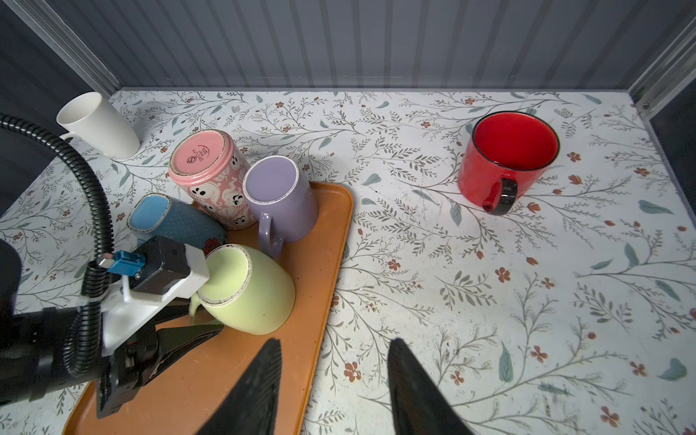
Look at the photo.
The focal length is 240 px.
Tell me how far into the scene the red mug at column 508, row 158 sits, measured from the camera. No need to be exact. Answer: 34 centimeters
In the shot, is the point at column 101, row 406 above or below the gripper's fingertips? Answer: below
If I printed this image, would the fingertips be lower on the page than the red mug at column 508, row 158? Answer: yes
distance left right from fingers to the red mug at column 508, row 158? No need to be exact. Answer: right 25 centimeters
